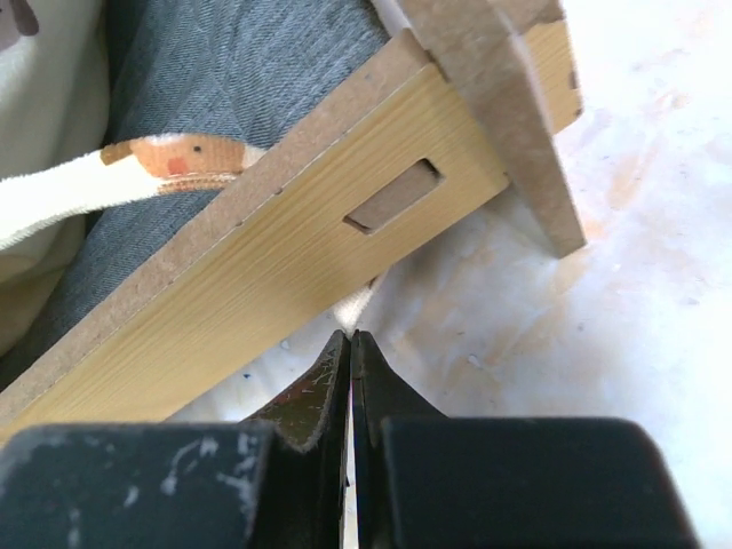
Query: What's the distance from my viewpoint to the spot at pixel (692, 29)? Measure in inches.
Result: I'd say 5.5in.
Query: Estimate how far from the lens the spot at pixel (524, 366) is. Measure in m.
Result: The camera is 0.146m from the spot at pixel (524, 366).
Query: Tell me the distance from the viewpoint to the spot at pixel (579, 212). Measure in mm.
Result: Estimated at 146mm.
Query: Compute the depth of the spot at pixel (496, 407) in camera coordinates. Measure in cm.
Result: Depth: 14.8cm.
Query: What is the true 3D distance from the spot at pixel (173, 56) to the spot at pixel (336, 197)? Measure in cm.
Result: Approximately 10.8cm.
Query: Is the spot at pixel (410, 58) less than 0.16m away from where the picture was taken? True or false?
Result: True.
